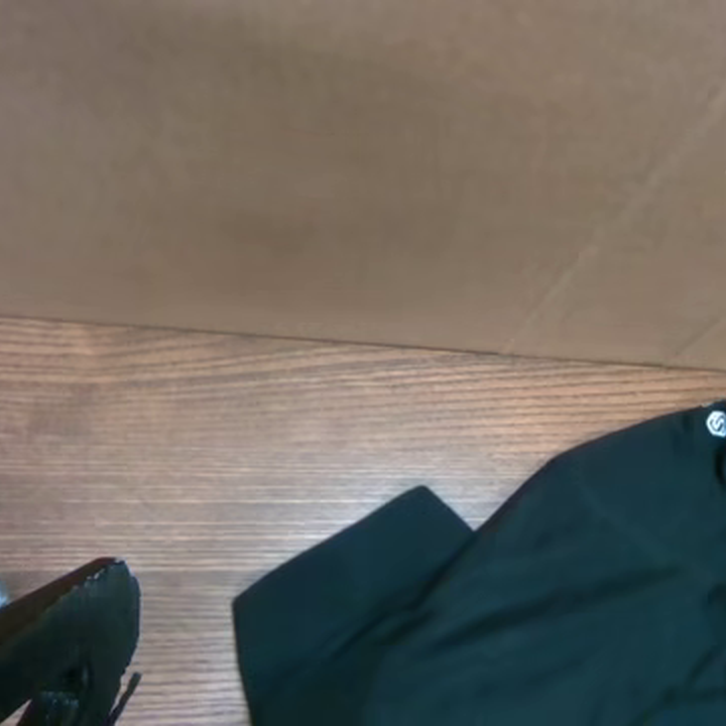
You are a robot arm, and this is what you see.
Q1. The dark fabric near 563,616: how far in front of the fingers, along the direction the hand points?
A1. 25 centimetres

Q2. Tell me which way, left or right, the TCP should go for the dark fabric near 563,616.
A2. right

